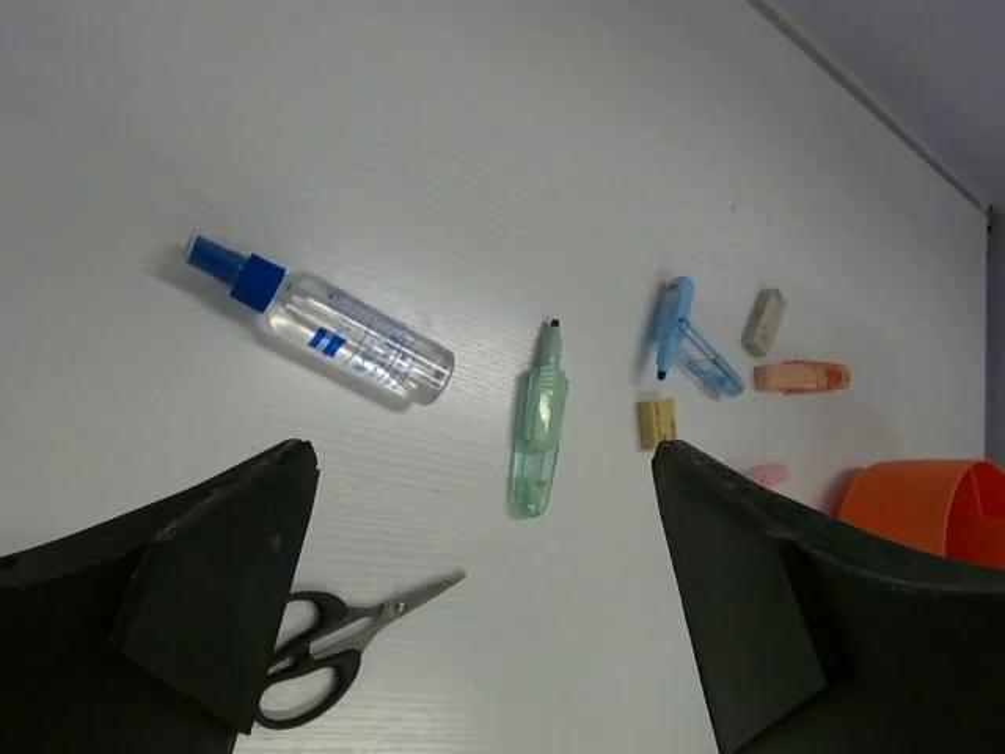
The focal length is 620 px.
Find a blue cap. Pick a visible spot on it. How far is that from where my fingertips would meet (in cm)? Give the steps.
Where the fingertips would meet: pixel (483, 453), depth ≈ 14.9 cm
Blue cap: pixel (253, 278), depth ≈ 26.1 cm
Forward = object depth − fingertip depth = 26.1 − 14.9 = 11.2 cm
Right of the fingertips ≈ -10.2 cm
Down from the fingertips ≈ -6.2 cm
Straight-line distance = √(forward² + right² + down²) = √(11.2² + (-10.2)² + (-6.2)²) = 16.4 cm
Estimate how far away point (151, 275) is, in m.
0.26
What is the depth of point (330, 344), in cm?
27.6
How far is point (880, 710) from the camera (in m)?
0.07
